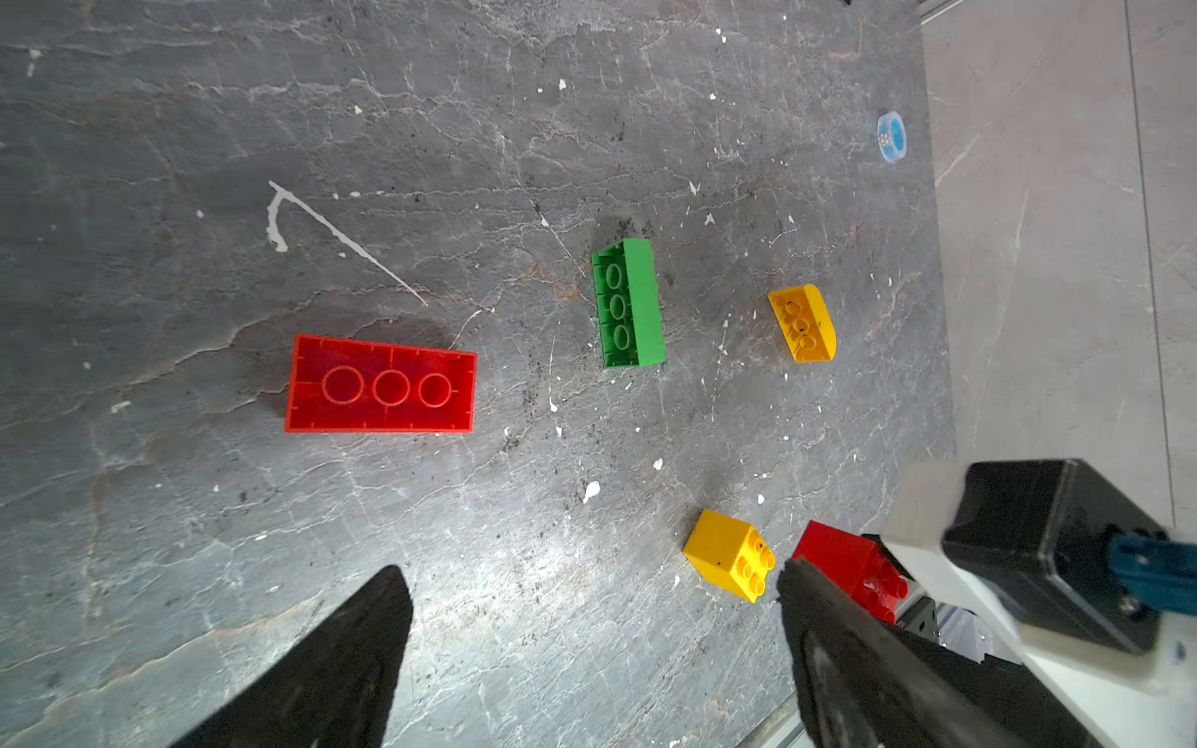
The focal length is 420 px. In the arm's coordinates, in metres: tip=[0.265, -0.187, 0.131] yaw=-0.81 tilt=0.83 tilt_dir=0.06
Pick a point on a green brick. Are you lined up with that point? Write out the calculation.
Green brick: at (625, 276)
Spot straight below the gripper: (448, 505)
Gap right in the image ≈ 0.080 m
Gap up in the image ≈ 0.107 m
Image right, in the arm's axes = (cos(yaw), sin(yaw)) = (cos(-0.81), sin(-0.81)) = (0.689, -0.724)
Image up, in the arm's axes = (-sin(yaw), cos(yaw)) = (0.724, 0.689)
Move = gap right * image right + gap up * image up = 0.080 * (0.689, -0.724) + 0.107 * (0.724, 0.689) = (0.133, 0.016) m
New position = tip + move = (0.265, -0.187) + (0.133, 0.016) = (0.398, -0.171) m
Distance to move = sqrt(0.133^2 + 0.016^2) = 0.134 m
Lined up (within 0.02 m)? 0.134 >= 0.02, so no
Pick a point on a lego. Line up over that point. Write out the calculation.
Lego: at (359, 385)
Spot straight below the gripper: (448, 505)
Gap right in the image ≈ -0.041 m
Gap up in the image ≈ 0.049 m
Image right, in the arm's axes = (cos(yaw), sin(yaw)) = (cos(-0.81), sin(-0.81)) = (0.689, -0.724)
Image up, in the arm's axes = (-sin(yaw), cos(yaw)) = (0.724, 0.689)
Move = gap right * image right + gap up * image up = -0.041 * (0.689, -0.724) + 0.049 * (0.724, 0.689) = (0.007, 0.063) m
New position = tip + move = (0.265, -0.187) + (0.007, 0.063) = (0.272, -0.124) m
Distance to move = sqrt(0.007^2 + 0.063^2) = 0.063 m
Lined up before the move (within 0.02 m)? 0.063 >= 0.02, so no
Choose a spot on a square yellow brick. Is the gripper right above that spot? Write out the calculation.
Square yellow brick: at (800, 307)
Spot straight below the gripper: (448, 505)
Gap right in the image ≈ 0.259 m
Gap up in the image ≈ 0.117 m
Image right, in the arm's axes = (cos(yaw), sin(yaw)) = (cos(-0.81), sin(-0.81)) = (0.689, -0.724)
Image up, in the arm's axes = (-sin(yaw), cos(yaw)) = (0.724, 0.689)
Move = gap right * image right + gap up * image up = 0.259 * (0.689, -0.724) + 0.117 * (0.724, 0.689) = (0.263, -0.107) m
New position = tip + move = (0.265, -0.187) + (0.263, -0.107) = (0.528, -0.294) m
Distance to move = sqrt(0.263^2 + (-0.107)^2) = 0.284 m
Lined up (within 0.02 m)? 0.284 >= 0.02, so no
